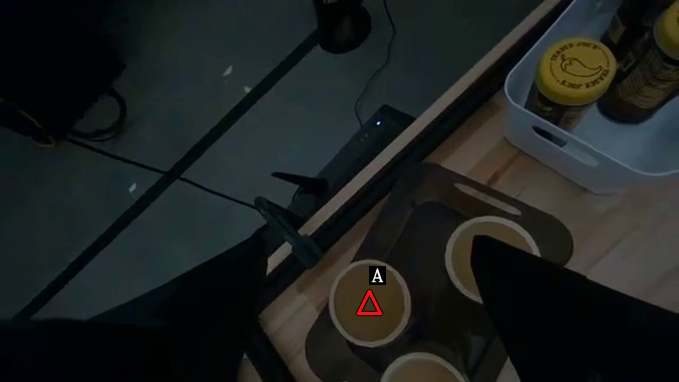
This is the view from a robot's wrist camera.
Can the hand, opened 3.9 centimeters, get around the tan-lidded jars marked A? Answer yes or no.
no
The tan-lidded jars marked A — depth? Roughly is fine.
around 24 centimeters
